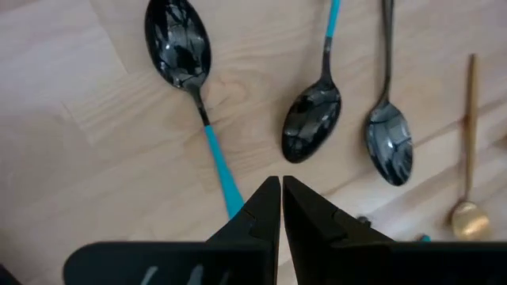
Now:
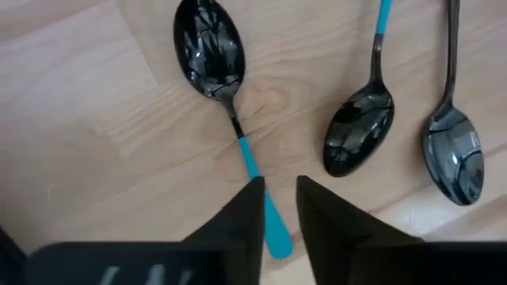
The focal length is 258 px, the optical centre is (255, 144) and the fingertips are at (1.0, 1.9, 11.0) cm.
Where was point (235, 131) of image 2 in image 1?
[202, 120]
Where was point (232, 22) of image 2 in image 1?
[200, 19]
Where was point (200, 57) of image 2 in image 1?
[170, 49]
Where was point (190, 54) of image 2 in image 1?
[160, 46]
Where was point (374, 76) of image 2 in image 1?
[324, 74]
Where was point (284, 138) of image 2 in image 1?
[246, 126]
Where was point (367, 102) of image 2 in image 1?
[319, 96]
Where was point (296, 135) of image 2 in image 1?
[257, 124]
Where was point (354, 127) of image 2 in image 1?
[308, 118]
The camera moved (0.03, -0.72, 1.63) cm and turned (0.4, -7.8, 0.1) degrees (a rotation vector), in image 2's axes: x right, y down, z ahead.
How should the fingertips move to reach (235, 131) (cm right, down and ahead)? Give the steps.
In image 1: (202, 120)
Lens distortion: small
Corrected for the turn = (202, 120) rotated by (-0.4, 7.8, -0.1) degrees = (238, 122)
Disparity in y = 122 - 131 = -9 px, too small to triangulate
Depth ≈ 15.6 cm
Right of the camera = (x - centre x) × depth / focal length = (235 - 255) × 15.6 / 258 = -1.2 cm
Down from the camera = (y - centre y) × depth / focal length = (131 - 144) × 15.6 / 258 = -0.8 cm
From the fingertips = (right, down, depth) - fingertips = (-1.2, -0.8, 15.6) - (1.0, 1.9, 11.0) = (-2.2, -2.7, 4.6) cm
Between the fingers? no
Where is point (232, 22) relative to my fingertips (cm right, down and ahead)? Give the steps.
In image 1: (200, 19)
Lens distortion: small
Corrected for the turn = (200, 19) rotated by (-0.4, 7.8, -0.1) degrees = (236, 24)
Disparity in x = 236 - 232 = 4 px, too small to triangulate
Depth ≈ 13.0 cm
Right of the camera = (x - centre x) × depth / focal length = (232 - 255) × 13.0 / 258 = -1.2 cm
Down from the camera = (y - centre y) × depth / focal length = (22 - 144) × 13.0 / 258 = -6.1 cm
From the fingertips = (right, down, depth) - fingertips = (-1.2, -6.1, 13.0) - (1.0, 1.9, 11.0) = (-2.2, -8.0, 2.0) cm
Between the fingers? no
